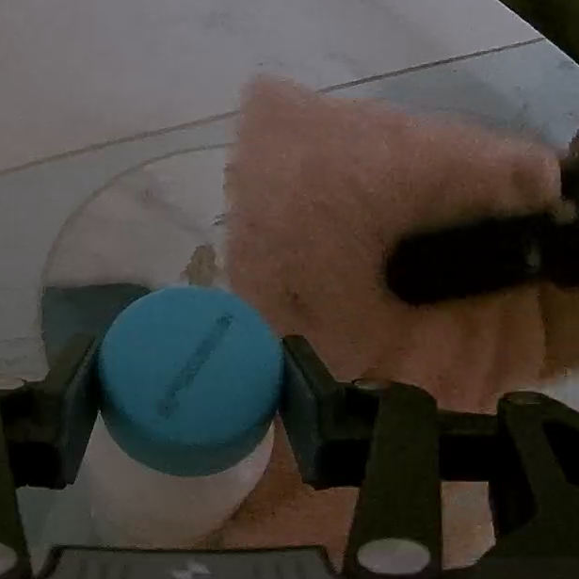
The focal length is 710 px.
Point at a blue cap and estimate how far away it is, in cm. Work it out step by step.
Position in the image: (192, 364)
Opposite edges: (101, 381), (281, 381)
Size in the image = 281 - 101 = 180 px
Real size: about 3.4 cm
Distance = focal length * real size / size in the image = 710 * 3.4 / 180 = 13.4 cm
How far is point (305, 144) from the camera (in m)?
0.20
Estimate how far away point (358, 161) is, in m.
0.20
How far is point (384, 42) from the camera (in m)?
0.55
